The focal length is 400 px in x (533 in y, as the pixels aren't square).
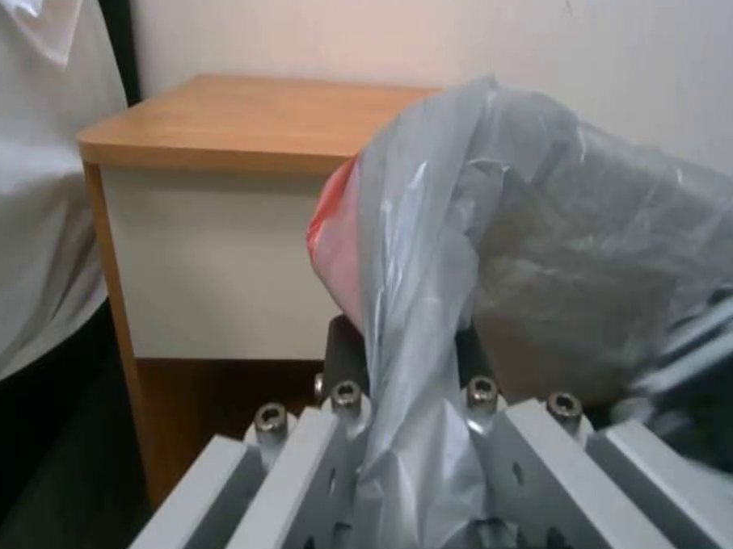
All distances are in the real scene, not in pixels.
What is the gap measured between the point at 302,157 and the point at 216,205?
0.279 feet

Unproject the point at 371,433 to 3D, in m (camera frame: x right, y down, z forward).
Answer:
(0.001, 0.030, 0.100)

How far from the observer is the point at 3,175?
0.311 m

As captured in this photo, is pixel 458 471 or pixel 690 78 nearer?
pixel 458 471

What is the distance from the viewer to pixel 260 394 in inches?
26.38

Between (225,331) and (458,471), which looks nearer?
(458,471)

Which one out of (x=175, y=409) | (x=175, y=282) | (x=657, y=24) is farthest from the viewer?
(x=657, y=24)

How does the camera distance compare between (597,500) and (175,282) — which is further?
(175,282)

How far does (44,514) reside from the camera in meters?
0.434

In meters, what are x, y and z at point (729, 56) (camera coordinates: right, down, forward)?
(0.592, -0.267, 0.638)

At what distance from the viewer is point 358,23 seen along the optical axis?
58.1 centimetres

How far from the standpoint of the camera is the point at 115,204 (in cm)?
33.1

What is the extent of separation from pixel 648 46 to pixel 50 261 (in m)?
0.843

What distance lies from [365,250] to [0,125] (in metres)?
0.368

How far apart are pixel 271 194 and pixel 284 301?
0.080 m

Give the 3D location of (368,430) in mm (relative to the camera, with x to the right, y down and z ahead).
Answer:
(0, 30, 99)

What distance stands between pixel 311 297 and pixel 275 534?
1.028ft

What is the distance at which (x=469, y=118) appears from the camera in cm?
12.7

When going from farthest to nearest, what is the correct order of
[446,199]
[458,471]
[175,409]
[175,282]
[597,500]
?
[175,409] > [175,282] > [446,199] > [458,471] > [597,500]

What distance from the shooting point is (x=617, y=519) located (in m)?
0.065

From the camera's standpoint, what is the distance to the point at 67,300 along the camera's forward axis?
1.262 feet

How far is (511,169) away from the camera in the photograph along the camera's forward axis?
133 mm

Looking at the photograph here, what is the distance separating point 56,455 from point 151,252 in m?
0.253
